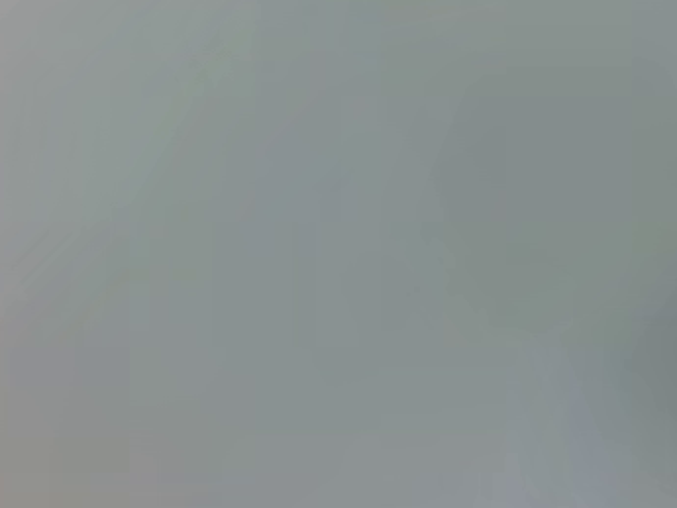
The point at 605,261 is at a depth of 17.3 cm.
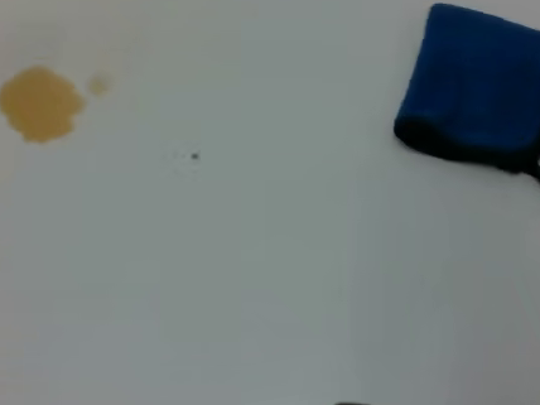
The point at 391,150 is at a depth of 53.7 cm.
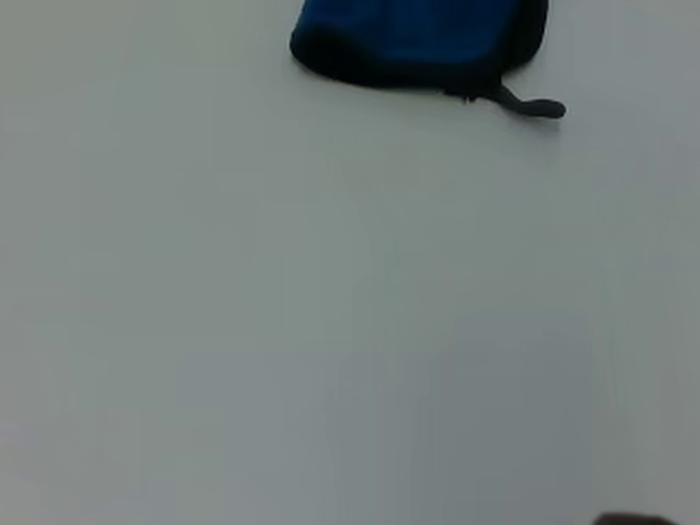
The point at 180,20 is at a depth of 61.0 cm.
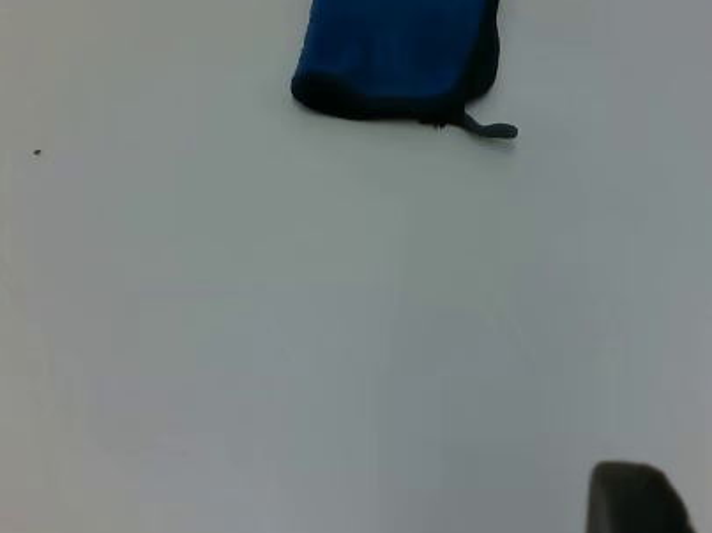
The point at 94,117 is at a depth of 58.9 cm.
